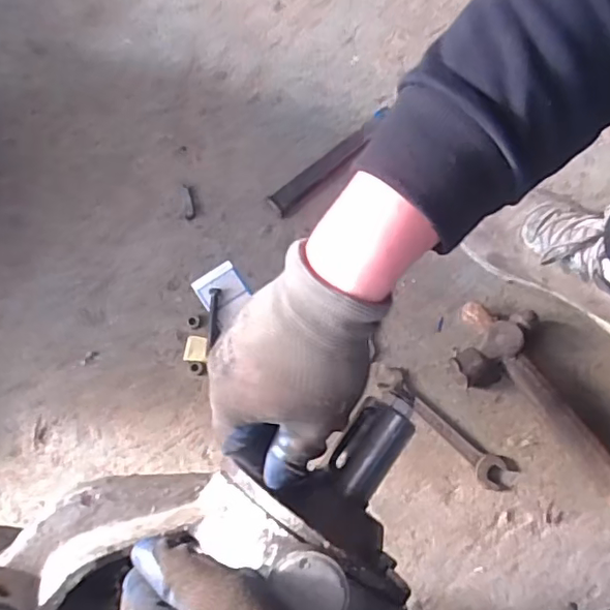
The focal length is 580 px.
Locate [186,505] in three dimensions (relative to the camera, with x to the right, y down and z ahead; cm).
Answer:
(-8.0, 13.6, 38.8)

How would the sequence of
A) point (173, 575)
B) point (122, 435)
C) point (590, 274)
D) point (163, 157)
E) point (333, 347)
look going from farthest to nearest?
point (163, 157) > point (122, 435) > point (590, 274) > point (333, 347) > point (173, 575)

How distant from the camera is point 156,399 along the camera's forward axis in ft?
2.236

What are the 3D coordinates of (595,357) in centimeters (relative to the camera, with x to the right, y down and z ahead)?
(34.1, 6.3, 69.2)

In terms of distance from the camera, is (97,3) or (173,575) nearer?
(173,575)

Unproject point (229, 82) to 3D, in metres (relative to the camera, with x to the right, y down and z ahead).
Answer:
(-0.104, -0.301, 0.803)

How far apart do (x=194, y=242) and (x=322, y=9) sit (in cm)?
38.3

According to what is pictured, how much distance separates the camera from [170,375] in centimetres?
69.1

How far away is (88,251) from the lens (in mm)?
741

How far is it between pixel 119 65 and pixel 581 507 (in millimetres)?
801

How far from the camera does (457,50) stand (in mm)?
314

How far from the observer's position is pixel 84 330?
70.9cm

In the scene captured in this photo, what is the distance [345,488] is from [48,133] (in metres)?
0.655

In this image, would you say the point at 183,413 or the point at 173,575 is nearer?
the point at 173,575

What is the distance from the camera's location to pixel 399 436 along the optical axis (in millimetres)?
419

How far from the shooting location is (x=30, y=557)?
366 mm

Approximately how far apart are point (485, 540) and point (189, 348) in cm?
39.8

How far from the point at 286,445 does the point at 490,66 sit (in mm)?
235

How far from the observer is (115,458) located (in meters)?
0.667

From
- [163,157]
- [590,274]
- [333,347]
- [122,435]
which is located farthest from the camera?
[163,157]

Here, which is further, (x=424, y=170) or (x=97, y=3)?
(x=97, y=3)

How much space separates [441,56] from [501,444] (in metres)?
0.477

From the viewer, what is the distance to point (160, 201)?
0.754 meters
